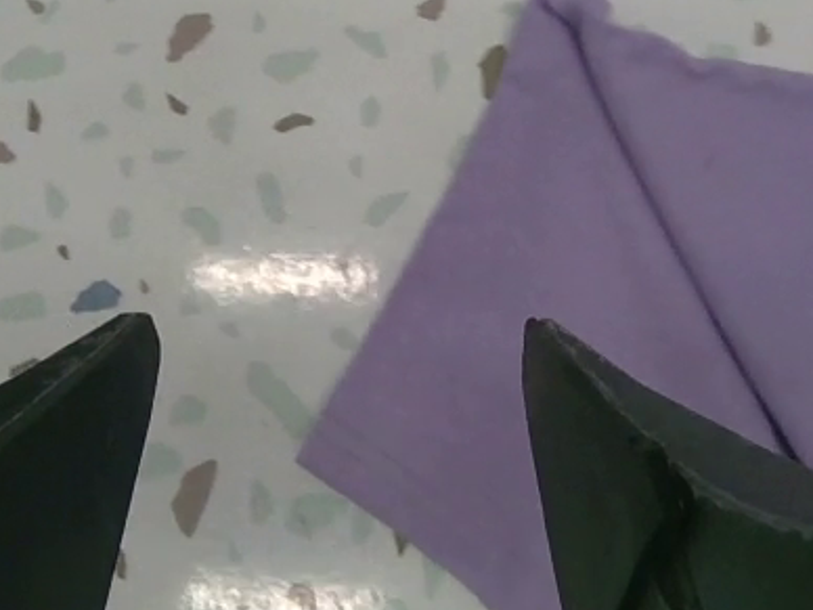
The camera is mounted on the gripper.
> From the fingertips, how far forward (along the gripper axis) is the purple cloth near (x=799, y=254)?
around 8.4 centimeters
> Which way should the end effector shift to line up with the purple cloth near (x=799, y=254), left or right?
right
